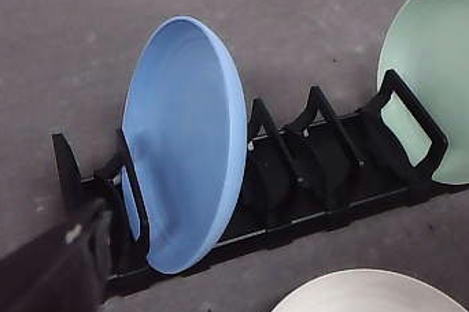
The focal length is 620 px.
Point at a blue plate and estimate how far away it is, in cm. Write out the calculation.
Location: (185, 134)
Edge pixels: (165, 22), (210, 248)
Size in the image = √((210 - 165)² + (248 - 22)²) = 230 px
True size ≈ 18.9 cm
Distance from the camera = focal length × true size / size in the image = 620 × 18.9 / 230 = 50.9 cm
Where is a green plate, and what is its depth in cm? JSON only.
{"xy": [465, 43], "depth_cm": 60.7}
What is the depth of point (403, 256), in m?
0.555
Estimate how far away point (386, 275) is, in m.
0.516
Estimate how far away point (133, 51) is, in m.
0.719
